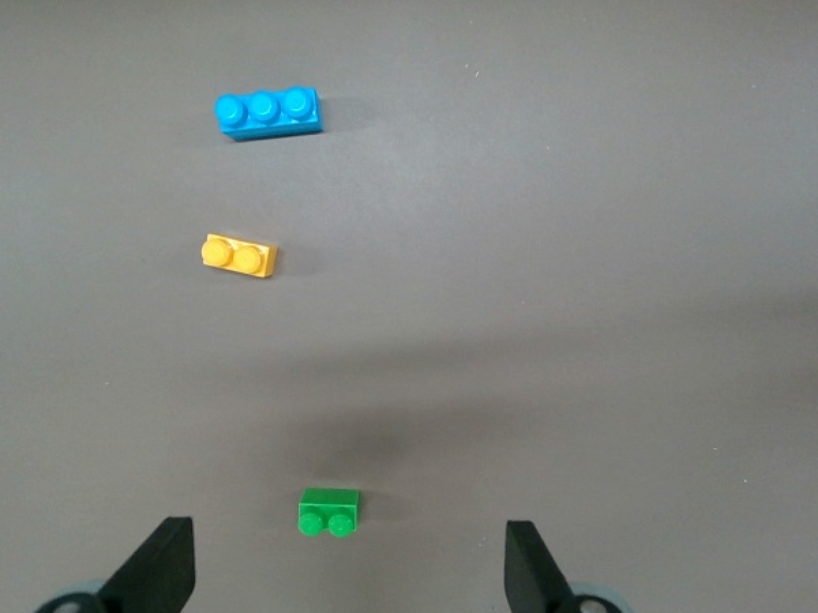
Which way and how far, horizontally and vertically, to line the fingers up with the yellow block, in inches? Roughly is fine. 5 in left / 4 in up
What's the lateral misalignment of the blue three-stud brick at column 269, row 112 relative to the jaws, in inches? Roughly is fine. 4 in left
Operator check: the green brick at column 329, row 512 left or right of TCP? left
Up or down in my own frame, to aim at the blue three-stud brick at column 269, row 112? up
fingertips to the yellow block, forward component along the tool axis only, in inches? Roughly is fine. 14 in
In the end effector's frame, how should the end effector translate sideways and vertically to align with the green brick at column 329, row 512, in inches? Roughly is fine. 2 in left / 7 in down
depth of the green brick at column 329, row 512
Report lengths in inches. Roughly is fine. 22 in
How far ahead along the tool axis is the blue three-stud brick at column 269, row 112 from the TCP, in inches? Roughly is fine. 13 in
